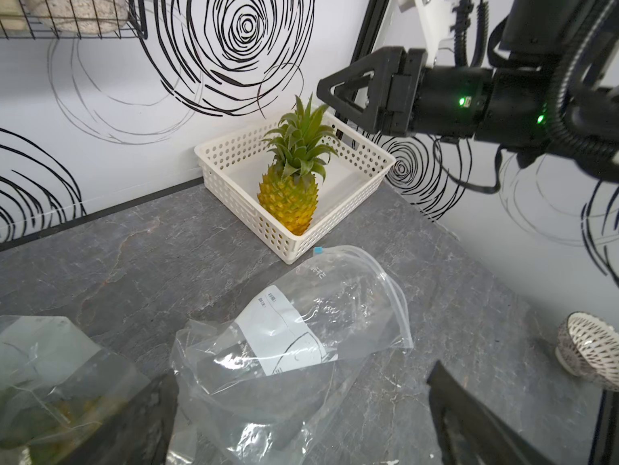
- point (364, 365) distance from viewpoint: 39.6 cm
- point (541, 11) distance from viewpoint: 19.4 cm
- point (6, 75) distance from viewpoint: 29.4 cm
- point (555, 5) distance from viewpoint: 18.9 cm
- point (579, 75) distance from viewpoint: 19.6 cm
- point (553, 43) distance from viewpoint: 19.7 cm
